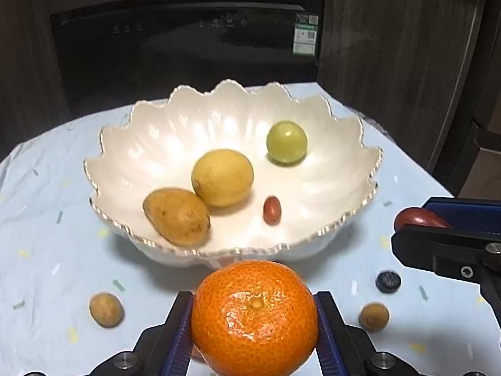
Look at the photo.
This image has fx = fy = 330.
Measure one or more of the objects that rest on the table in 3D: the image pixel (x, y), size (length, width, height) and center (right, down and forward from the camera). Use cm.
- small brown longan: [106, 309], [2.7, 1.9, 1.8], [-11.0, 9.3, 21.9] cm

